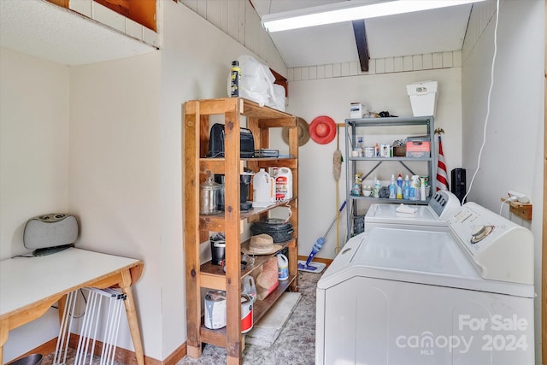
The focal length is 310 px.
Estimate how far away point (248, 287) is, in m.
2.574
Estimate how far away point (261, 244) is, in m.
2.680
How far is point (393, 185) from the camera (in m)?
3.324
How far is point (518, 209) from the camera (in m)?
1.569
